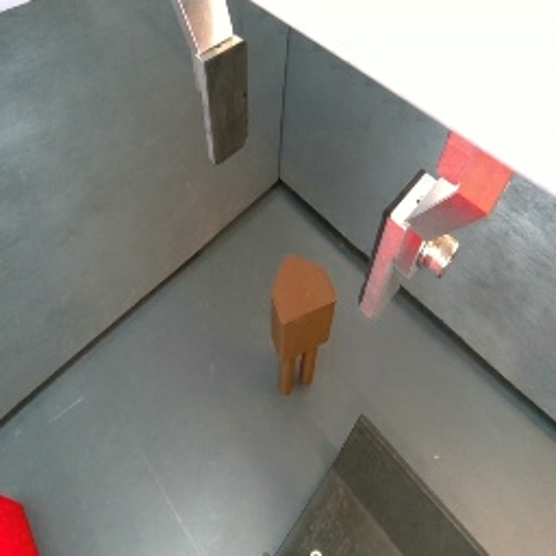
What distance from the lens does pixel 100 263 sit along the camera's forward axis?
0.31m

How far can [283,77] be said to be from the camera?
0.41 metres

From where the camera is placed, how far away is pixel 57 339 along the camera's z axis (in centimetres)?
29.5

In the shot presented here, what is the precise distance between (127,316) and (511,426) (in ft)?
1.15

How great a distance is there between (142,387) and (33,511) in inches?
3.88

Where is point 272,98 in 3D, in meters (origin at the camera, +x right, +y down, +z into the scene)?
(0.001, -0.161, 0.400)

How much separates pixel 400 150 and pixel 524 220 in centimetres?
11.6

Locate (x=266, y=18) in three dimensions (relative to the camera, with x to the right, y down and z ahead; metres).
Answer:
(-0.006, -0.226, 0.389)

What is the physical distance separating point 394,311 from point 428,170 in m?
0.11

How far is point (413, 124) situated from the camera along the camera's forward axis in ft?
1.09

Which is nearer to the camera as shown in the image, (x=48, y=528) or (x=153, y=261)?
(x=48, y=528)

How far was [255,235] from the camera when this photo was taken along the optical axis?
37.9 centimetres

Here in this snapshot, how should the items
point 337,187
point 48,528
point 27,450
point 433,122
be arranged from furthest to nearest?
point 337,187 → point 433,122 → point 27,450 → point 48,528

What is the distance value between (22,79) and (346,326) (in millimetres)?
321

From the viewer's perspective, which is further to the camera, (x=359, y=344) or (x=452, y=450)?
(x=359, y=344)

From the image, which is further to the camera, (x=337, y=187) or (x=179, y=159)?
(x=337, y=187)

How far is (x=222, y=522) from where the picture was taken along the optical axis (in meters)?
0.25

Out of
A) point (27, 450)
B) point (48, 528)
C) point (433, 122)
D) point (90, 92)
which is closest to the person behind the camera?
point (48, 528)

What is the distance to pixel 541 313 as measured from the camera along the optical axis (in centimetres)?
27.8

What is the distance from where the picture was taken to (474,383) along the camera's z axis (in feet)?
0.98

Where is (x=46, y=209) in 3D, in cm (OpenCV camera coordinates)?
(-19.2, -4.5, 28.7)

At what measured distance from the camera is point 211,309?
335 mm

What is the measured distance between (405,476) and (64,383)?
285mm
